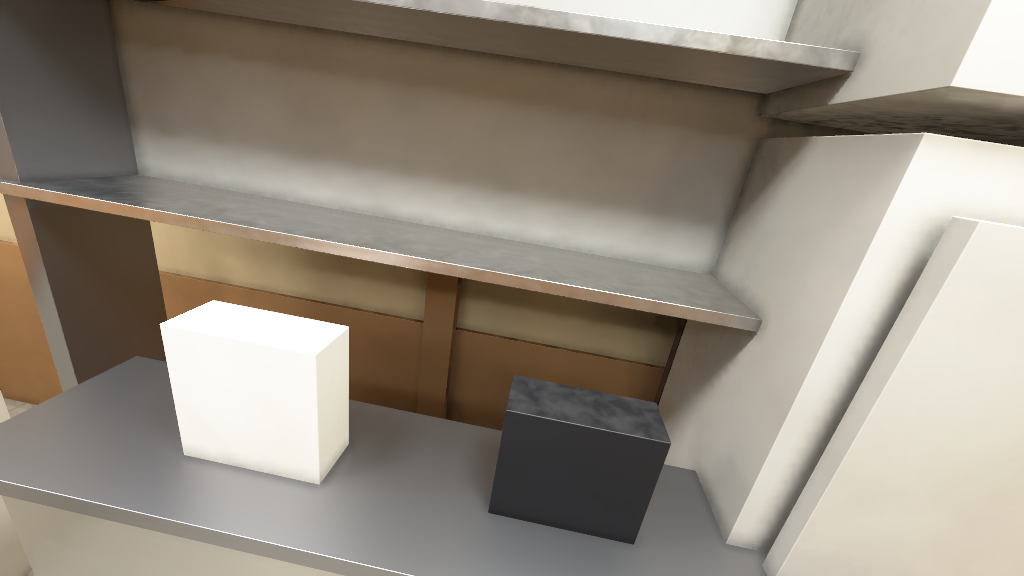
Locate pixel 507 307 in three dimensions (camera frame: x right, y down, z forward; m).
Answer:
(-0.018, 0.078, 1.577)

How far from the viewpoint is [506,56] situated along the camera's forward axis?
1.00 meters

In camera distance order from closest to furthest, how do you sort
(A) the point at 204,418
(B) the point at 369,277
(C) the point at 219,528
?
(C) the point at 219,528
(A) the point at 204,418
(B) the point at 369,277

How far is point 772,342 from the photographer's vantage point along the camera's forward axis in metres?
0.79

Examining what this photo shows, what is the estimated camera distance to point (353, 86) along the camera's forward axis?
107.2 centimetres

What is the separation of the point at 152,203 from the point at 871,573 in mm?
1717

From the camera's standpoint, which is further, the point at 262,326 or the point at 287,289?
the point at 287,289

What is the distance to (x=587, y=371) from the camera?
5.280 ft

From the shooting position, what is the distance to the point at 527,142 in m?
1.07

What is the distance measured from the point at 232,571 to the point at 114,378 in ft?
1.96

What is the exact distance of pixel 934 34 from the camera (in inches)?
20.97

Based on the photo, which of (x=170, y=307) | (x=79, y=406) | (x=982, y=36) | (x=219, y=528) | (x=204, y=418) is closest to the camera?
(x=982, y=36)

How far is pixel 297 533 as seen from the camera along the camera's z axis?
2.345 feet

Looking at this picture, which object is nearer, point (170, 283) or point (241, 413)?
point (241, 413)

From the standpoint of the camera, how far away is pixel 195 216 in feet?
3.02

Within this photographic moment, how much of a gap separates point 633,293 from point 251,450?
0.86m

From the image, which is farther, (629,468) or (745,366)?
(745,366)

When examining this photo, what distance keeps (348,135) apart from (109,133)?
69.5cm

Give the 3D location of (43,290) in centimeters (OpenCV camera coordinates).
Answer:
(-126.7, 0.7, 106.8)

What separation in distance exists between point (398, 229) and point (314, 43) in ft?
1.75

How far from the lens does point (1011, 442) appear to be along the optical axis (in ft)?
1.98

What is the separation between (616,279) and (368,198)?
75.4cm

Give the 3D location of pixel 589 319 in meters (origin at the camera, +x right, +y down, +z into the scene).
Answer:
(0.305, 0.124, 1.553)
